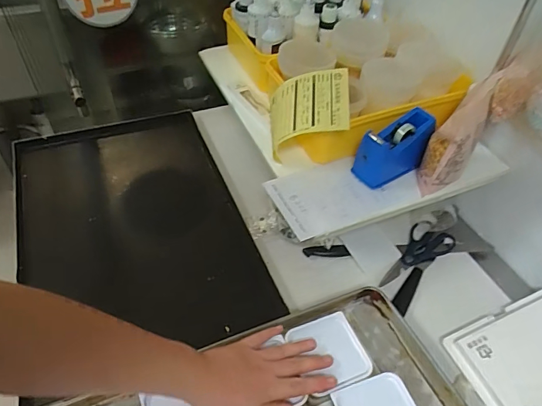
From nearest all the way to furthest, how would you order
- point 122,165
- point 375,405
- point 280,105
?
point 375,405
point 280,105
point 122,165

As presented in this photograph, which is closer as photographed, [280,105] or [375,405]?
[375,405]

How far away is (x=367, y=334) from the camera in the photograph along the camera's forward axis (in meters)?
0.66

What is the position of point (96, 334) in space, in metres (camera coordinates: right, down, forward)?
(-0.165, 0.124, 0.395)

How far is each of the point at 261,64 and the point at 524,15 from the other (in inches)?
17.67

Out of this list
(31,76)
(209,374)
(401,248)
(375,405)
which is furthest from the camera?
(31,76)

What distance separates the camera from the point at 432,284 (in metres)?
0.76

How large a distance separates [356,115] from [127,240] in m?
0.51

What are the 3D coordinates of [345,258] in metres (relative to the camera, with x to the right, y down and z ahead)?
(0.139, 0.104, 0.781)

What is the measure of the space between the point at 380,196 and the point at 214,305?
342 millimetres

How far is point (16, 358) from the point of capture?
0.34m

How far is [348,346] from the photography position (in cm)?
56.3

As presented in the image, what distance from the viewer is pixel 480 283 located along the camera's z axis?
0.76 m

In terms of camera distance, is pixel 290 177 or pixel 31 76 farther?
pixel 31 76

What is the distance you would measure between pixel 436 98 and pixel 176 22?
209.1cm

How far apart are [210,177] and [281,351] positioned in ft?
1.62

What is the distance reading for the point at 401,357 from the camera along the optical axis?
0.64 meters

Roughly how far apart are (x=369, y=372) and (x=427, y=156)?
0.33 m

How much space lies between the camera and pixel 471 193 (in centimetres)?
83.6

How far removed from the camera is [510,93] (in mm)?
660

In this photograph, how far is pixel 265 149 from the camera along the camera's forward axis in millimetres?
755

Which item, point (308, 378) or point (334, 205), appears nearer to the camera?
point (308, 378)

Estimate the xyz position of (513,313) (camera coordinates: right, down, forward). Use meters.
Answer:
(0.400, 0.181, 0.690)
